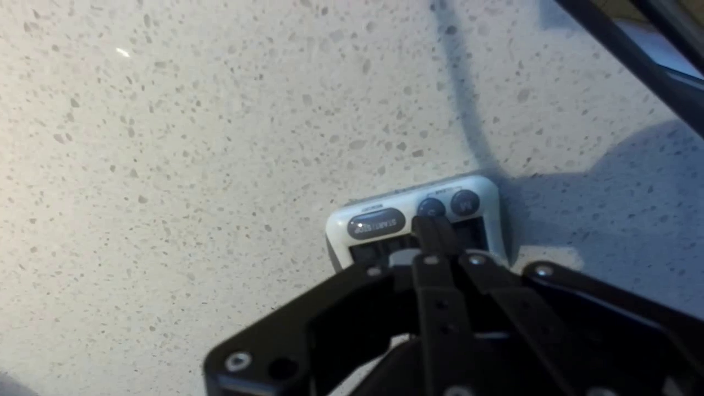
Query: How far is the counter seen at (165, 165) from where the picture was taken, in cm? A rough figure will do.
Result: about 19 cm
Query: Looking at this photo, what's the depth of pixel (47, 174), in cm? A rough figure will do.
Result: about 19 cm
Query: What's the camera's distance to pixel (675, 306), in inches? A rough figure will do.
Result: about 9 in
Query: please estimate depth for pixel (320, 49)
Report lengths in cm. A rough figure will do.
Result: about 16 cm
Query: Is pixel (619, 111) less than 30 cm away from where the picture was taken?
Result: yes
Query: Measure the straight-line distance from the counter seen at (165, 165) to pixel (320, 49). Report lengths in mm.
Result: about 90 mm
